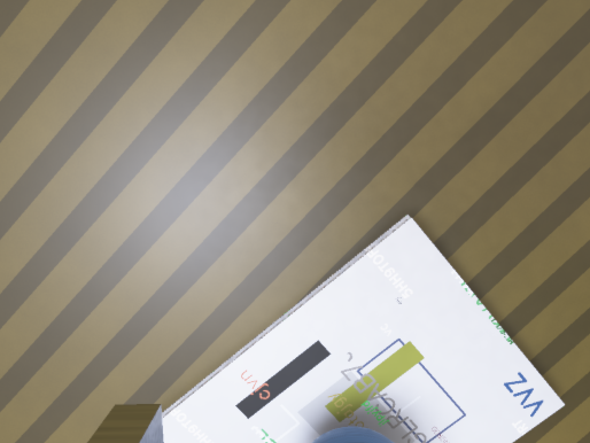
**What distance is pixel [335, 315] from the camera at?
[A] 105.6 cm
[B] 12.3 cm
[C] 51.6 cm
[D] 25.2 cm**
[D] 25.2 cm

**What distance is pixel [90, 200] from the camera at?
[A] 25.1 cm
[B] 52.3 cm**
[A] 25.1 cm

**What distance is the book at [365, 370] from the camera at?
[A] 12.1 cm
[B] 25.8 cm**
[B] 25.8 cm

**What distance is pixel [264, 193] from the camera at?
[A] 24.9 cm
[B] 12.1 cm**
[A] 24.9 cm

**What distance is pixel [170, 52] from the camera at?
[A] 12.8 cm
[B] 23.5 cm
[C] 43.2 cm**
[B] 23.5 cm

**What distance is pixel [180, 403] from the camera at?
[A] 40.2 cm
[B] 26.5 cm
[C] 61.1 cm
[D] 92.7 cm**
[B] 26.5 cm

